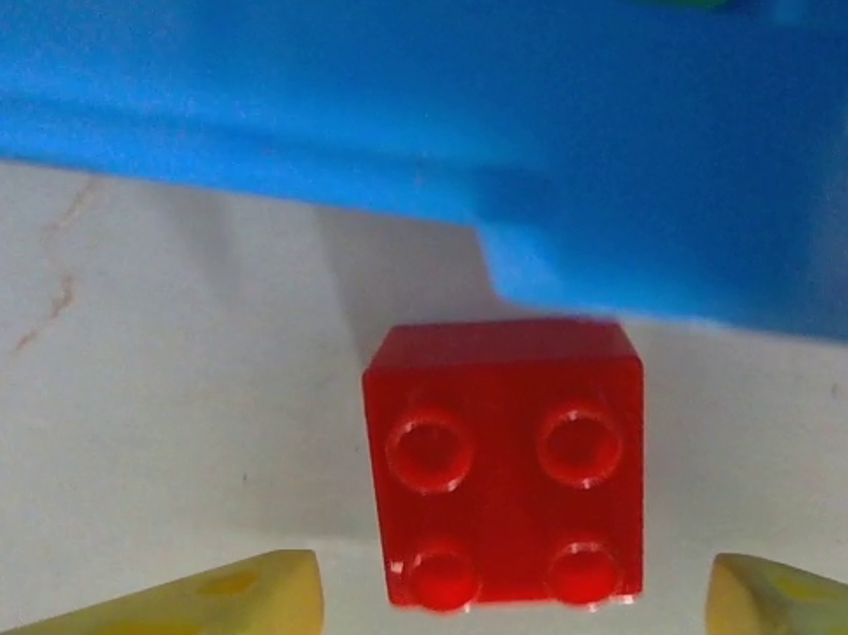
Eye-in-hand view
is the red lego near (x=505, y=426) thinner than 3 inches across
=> Yes.
